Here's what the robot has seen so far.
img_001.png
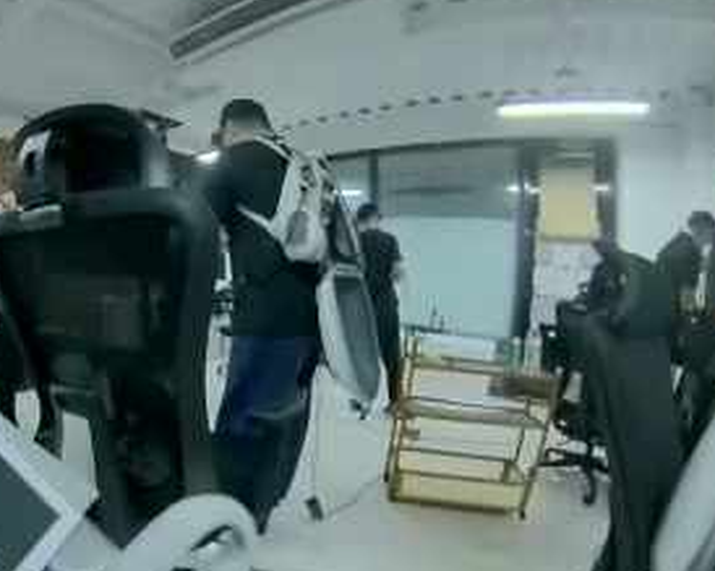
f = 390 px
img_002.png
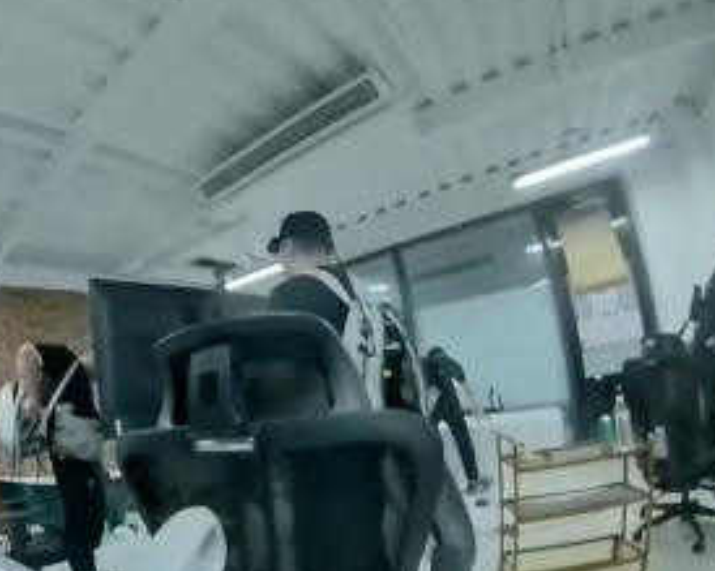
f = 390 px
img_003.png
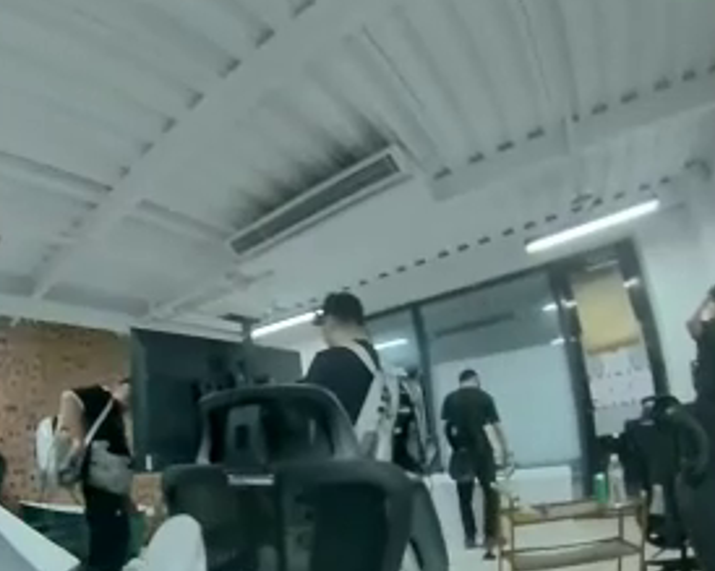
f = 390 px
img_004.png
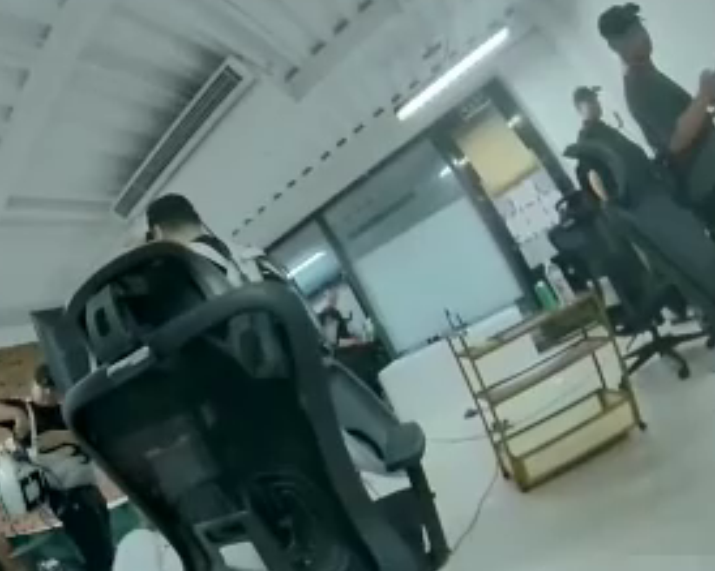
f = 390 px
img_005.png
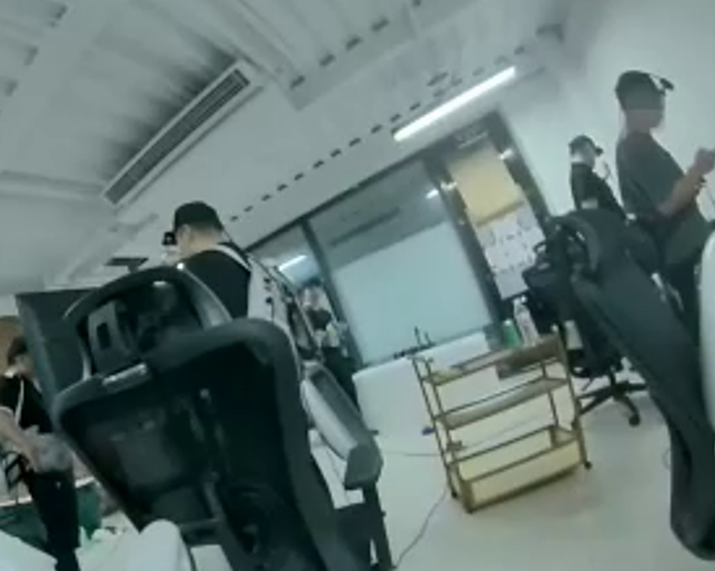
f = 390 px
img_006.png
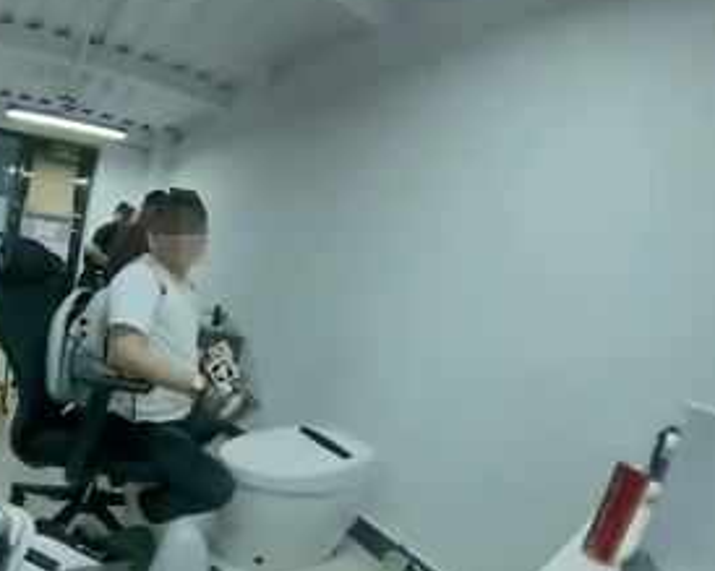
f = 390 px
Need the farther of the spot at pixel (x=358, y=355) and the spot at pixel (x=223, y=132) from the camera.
the spot at pixel (x=223, y=132)
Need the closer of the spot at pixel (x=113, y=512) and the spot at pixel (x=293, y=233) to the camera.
the spot at pixel (x=113, y=512)
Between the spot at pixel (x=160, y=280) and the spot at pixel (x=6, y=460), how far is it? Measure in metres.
1.34 metres
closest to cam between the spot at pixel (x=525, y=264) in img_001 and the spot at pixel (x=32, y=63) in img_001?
the spot at pixel (x=32, y=63) in img_001
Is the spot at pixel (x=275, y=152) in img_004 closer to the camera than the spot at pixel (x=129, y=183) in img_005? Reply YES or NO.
NO
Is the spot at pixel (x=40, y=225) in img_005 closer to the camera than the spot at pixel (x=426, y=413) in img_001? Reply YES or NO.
NO
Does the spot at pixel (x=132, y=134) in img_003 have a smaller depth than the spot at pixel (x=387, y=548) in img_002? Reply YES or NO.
NO
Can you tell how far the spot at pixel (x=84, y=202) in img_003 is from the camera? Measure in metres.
2.45 metres
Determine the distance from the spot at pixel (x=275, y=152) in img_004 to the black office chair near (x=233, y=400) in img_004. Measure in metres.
3.80 metres
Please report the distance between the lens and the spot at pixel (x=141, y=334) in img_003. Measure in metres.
1.68 metres
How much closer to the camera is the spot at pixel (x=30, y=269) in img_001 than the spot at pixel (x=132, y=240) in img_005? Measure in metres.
3.03 metres
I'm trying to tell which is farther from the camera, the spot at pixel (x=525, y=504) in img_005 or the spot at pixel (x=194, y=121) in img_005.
the spot at pixel (x=194, y=121) in img_005
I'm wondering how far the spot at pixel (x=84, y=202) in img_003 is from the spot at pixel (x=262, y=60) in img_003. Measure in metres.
1.68 metres
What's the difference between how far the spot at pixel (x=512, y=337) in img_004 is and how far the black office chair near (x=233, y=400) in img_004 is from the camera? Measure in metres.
1.35 metres
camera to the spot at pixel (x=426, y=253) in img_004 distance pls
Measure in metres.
4.91 metres
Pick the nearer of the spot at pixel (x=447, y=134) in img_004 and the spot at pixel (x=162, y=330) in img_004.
the spot at pixel (x=162, y=330) in img_004
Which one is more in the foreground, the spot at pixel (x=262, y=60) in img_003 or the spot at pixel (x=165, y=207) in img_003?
the spot at pixel (x=262, y=60) in img_003
